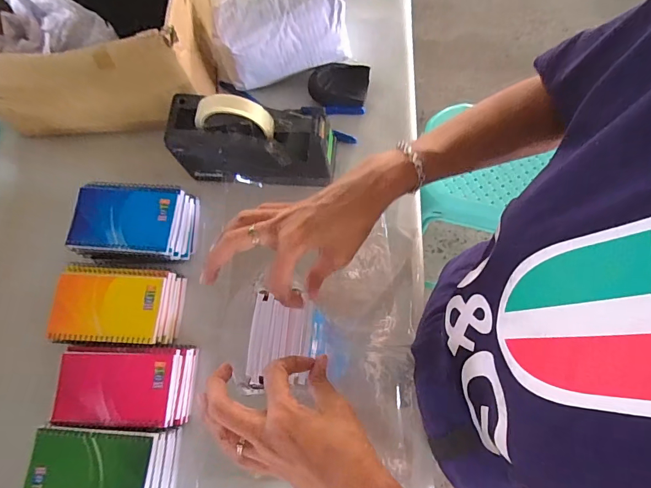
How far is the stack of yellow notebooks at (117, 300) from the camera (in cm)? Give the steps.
Opposite edges: (52, 301), (183, 310)
Actual size ~ 16.4 cm
Size in pixels = sqrt((183 - 52)**2 + (310 - 301)**2) = 131 px
Focal length ~ 400 px
Distance from the camera = focal length * actual size / size in pixels = 400 * 16.4 / 131 = 50.1 cm
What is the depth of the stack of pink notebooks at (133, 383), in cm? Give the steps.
Opposite edges: (55, 389), (194, 389)
Actual size ~ 16.8 cm
Size in pixels = 194 - 55 = 139 px
Distance from the camera = focal length * actual size / size in pixels = 400 * 16.8 / 139 = 48.3 cm
